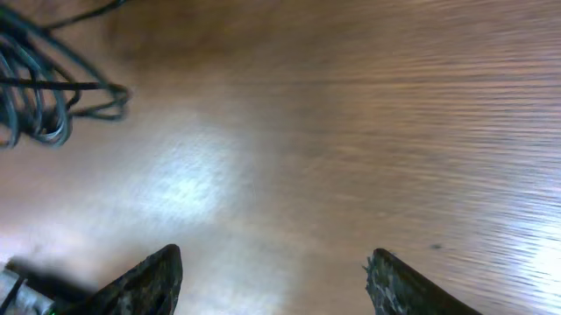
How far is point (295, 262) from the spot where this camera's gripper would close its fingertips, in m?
0.11

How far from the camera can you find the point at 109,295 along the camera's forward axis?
6.0cm

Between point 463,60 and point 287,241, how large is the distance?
14.2 cm

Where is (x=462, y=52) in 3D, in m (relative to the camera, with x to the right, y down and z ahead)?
(0.078, -0.045, 0.120)

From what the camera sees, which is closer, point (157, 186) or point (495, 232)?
point (495, 232)

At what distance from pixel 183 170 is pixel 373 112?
146 millimetres

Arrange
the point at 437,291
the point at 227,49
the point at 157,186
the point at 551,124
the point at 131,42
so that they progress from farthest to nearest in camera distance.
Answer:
the point at 157,186 → the point at 131,42 → the point at 227,49 → the point at 551,124 → the point at 437,291

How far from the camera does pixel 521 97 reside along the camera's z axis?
0.12m

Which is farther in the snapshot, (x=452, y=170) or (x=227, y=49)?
(x=227, y=49)

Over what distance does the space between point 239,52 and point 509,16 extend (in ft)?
0.41

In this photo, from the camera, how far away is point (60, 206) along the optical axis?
1.090ft

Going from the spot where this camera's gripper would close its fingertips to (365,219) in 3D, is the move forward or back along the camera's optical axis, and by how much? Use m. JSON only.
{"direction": "forward", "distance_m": 0.068}

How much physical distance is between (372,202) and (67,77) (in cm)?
27.5

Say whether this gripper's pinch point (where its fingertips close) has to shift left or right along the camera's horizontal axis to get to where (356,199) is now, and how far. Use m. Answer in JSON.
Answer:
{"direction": "right", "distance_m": 0.045}

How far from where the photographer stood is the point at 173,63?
7.55 inches

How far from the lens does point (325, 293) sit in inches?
7.53

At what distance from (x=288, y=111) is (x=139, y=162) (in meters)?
0.15

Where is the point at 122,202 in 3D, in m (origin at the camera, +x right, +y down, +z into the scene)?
(-0.148, 0.044, 0.269)

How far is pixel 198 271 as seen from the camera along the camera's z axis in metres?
0.25

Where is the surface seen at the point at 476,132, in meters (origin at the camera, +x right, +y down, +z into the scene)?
(0.089, -0.011, 0.126)

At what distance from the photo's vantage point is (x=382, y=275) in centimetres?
8.4

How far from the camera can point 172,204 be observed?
237mm

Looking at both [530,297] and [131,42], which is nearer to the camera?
[530,297]

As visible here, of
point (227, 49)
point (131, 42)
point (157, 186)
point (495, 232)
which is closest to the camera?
point (495, 232)

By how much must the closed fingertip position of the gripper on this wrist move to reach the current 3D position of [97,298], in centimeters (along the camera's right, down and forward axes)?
(-3.8, -0.5, -3.6)

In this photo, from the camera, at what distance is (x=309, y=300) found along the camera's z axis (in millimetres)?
199

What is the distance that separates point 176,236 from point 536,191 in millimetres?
242
